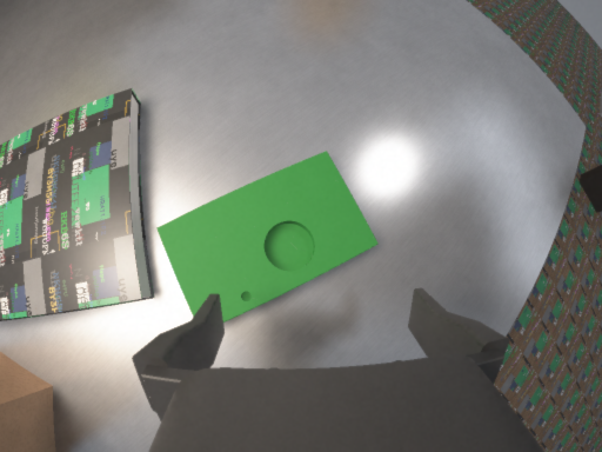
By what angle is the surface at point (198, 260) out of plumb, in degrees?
90

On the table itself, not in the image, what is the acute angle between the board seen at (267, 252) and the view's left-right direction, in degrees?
27

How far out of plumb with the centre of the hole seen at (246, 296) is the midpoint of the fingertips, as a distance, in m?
0.04

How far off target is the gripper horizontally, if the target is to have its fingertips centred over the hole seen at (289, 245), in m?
0.04

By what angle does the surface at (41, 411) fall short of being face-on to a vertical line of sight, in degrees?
90

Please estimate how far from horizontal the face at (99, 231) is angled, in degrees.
0

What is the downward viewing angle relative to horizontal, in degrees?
76

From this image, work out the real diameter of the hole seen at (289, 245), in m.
0.03

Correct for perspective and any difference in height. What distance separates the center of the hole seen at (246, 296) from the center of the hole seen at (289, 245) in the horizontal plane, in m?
0.04

